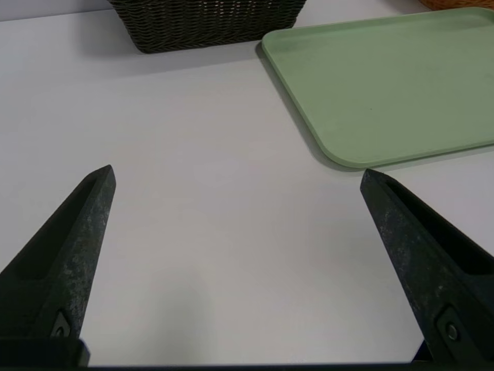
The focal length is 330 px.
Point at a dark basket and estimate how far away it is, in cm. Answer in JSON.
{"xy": [171, 24], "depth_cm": 43.1}
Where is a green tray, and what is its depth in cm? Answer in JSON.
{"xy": [418, 85], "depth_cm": 40.2}
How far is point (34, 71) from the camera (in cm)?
45.0
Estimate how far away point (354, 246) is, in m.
0.272
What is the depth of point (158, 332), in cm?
23.5
